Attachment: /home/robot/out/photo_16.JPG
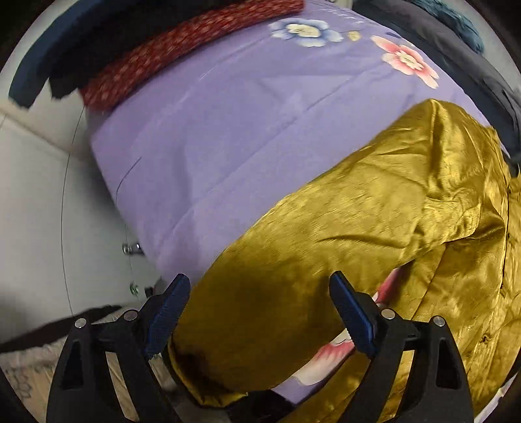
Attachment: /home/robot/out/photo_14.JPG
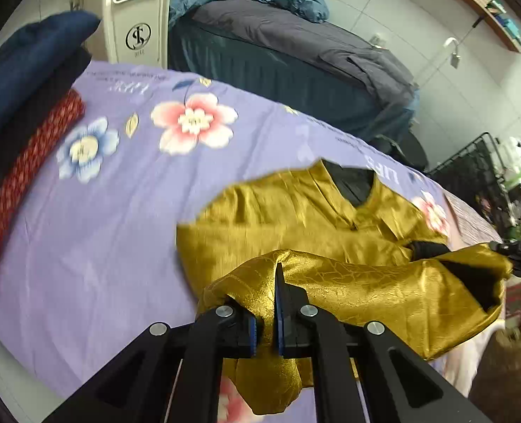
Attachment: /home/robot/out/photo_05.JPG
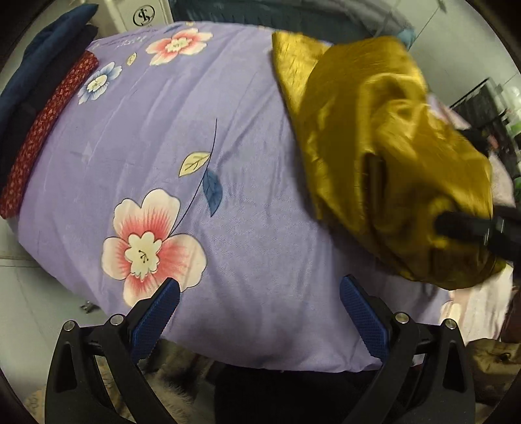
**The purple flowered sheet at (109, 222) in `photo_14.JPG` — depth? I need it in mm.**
267 mm.

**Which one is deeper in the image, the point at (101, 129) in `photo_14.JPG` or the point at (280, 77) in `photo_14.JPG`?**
The point at (280, 77) in `photo_14.JPG`.

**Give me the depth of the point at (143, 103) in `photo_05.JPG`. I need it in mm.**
246 mm.

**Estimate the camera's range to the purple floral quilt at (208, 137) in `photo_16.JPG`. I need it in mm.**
199 mm.

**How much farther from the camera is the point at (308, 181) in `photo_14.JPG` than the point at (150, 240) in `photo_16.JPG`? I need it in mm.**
183 mm.

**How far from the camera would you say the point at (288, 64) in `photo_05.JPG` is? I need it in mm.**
277 mm.

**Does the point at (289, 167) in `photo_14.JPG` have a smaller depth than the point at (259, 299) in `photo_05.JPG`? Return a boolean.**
False

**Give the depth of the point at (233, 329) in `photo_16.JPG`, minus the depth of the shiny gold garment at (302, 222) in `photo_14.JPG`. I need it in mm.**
-177 mm.

